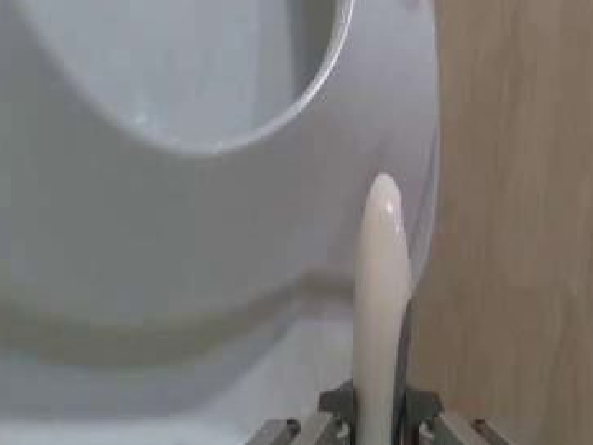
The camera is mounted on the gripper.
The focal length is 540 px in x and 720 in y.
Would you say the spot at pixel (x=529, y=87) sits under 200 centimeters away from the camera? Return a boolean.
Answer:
True
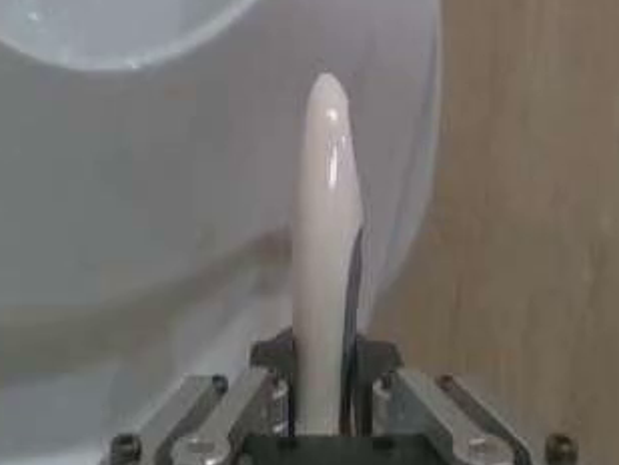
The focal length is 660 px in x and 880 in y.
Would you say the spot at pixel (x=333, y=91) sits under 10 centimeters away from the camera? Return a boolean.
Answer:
False
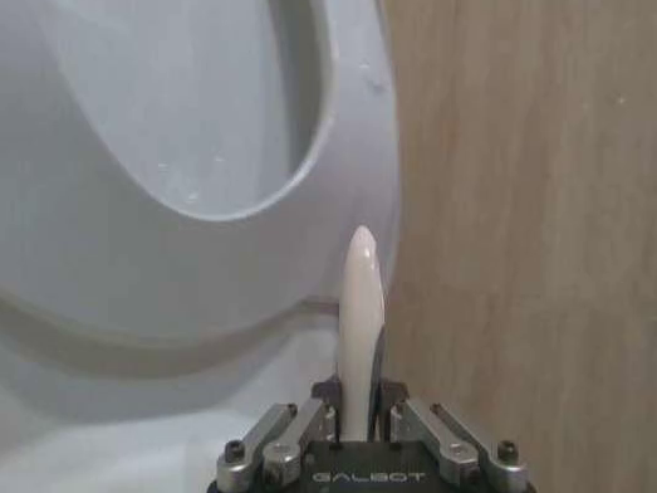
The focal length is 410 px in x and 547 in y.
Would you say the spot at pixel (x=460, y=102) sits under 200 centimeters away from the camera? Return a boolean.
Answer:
True
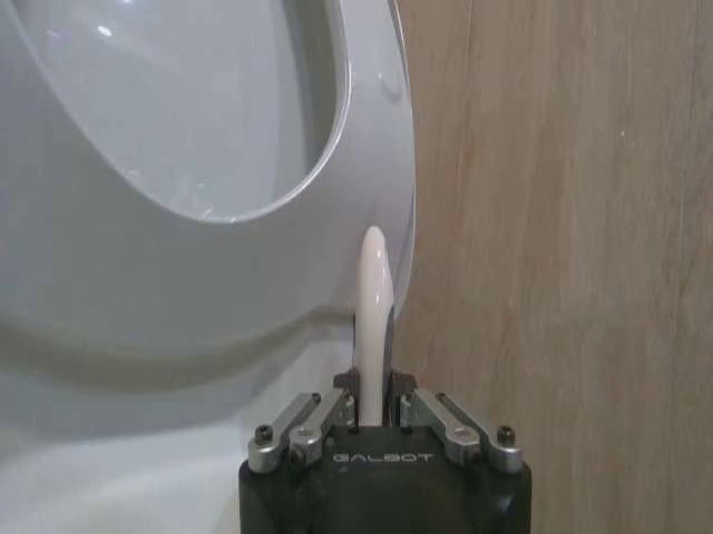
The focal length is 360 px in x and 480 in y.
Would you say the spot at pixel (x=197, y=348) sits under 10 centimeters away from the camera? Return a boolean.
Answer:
False
